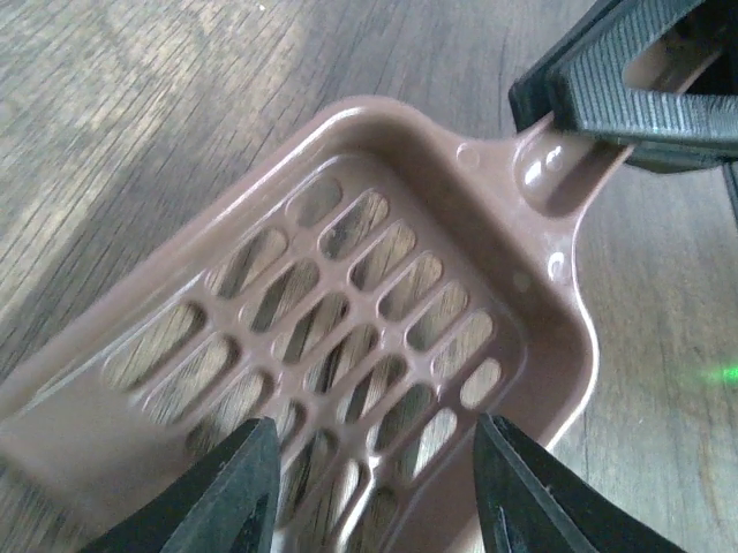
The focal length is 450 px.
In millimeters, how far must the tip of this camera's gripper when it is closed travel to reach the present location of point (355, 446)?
17

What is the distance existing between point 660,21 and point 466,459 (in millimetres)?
109

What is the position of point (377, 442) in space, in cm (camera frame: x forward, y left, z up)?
(11.4, -0.1, -4.1)

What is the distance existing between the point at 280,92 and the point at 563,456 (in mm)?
151

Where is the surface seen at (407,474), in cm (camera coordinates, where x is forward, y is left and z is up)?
(11.3, -0.9, -4.9)

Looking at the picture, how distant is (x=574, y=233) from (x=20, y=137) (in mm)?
124

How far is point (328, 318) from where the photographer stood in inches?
4.62

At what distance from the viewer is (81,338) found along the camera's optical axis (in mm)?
81

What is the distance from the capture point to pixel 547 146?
4.14 inches

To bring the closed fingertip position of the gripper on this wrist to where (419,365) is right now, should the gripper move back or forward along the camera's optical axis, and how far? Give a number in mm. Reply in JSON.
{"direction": "forward", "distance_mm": 21}

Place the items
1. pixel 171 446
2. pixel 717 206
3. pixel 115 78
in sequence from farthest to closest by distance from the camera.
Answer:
1. pixel 717 206
2. pixel 115 78
3. pixel 171 446

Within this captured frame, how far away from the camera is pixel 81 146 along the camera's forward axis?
10.2cm

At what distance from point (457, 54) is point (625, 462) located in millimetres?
185

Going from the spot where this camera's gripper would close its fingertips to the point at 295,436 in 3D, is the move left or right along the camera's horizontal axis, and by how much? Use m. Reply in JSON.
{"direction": "left", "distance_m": 0.019}

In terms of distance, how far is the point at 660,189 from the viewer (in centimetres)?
28.2

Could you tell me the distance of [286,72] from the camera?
0.473 feet

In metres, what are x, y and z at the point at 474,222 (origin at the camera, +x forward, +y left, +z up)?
(0.103, -0.023, 0.013)

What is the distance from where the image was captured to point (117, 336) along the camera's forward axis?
0.293ft

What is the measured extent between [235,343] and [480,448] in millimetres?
58

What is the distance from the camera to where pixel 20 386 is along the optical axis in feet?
0.25

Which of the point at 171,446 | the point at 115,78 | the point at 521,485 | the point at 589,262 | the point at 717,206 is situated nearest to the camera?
the point at 521,485

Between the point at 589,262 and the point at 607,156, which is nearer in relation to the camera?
the point at 607,156

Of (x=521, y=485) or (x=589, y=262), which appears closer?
(x=521, y=485)

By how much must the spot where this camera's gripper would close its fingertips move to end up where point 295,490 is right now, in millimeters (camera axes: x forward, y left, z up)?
(6, 18, -13)

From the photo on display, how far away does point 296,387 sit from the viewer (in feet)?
0.35

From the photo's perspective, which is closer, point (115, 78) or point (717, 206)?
point (115, 78)

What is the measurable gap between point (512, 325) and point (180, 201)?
0.09m
